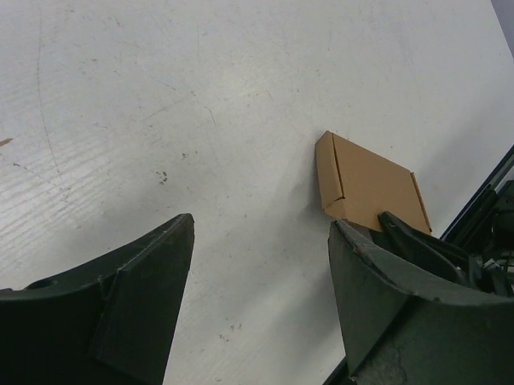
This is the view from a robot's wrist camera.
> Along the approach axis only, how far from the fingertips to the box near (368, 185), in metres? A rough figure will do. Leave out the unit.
0.13
